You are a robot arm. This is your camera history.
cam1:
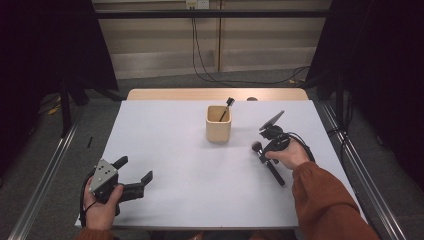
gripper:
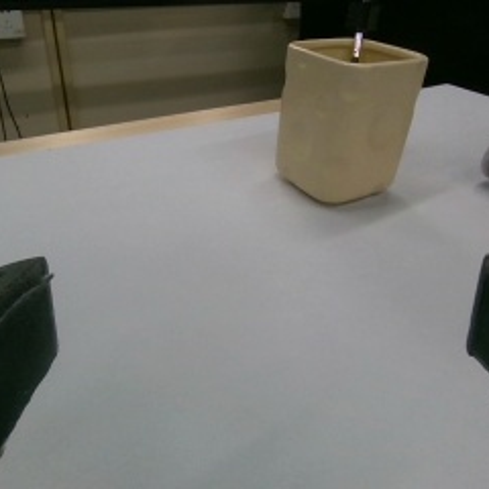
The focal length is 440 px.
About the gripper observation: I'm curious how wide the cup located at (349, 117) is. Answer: I'd estimate 3.9 in.
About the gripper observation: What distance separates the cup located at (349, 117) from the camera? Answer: About 11.9 in.
